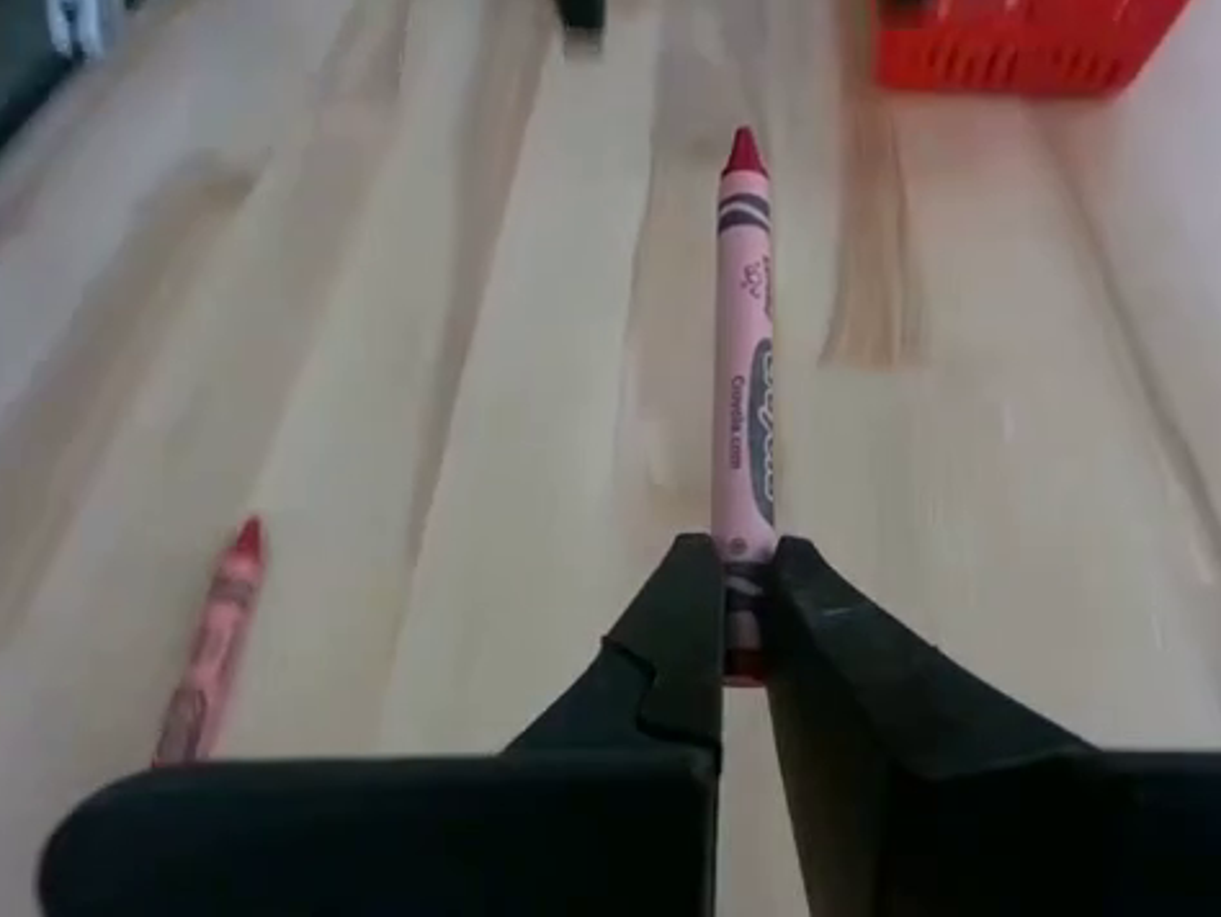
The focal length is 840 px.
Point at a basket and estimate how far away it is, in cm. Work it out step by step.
Position in the image: (1036, 42)
Endpoints: (877, 42), (1160, 42)
Size in pixels = 1160 - 877 = 283 px
Physical size: about 9.4 cm
Distance = focal length * physical size / size in pixels = 840 * 9.4 / 283 = 27.9 cm
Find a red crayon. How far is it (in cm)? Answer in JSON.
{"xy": [194, 714], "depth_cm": 17.0}
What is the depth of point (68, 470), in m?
0.21
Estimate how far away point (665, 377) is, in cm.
22.9
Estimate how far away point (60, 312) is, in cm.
24.9
